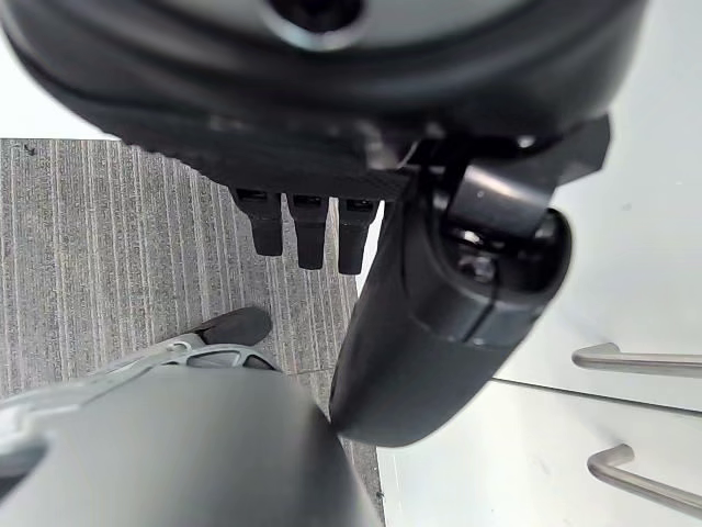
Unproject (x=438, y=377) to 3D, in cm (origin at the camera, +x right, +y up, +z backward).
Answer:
(1.3, -1.9, -6.3)

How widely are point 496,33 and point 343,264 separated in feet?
0.401

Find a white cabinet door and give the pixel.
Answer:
(614, 363)

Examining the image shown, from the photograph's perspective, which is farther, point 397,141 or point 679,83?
point 679,83

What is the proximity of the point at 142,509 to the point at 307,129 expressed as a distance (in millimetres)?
78

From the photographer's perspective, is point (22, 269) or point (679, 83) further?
point (22, 269)

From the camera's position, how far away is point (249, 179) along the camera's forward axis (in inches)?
2.90

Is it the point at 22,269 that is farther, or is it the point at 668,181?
the point at 22,269

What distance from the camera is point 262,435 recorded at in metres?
0.085

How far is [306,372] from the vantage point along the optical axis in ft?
2.099

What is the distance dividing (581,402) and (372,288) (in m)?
0.219

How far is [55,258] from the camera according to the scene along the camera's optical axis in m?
0.523

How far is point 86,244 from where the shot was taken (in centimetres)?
53.6

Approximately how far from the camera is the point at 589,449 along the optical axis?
8.47 inches

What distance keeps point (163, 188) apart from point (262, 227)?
557mm

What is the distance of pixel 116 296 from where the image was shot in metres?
0.545

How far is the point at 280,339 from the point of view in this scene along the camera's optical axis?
24.59 inches

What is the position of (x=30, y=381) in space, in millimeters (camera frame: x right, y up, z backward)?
(-515, -161, -505)
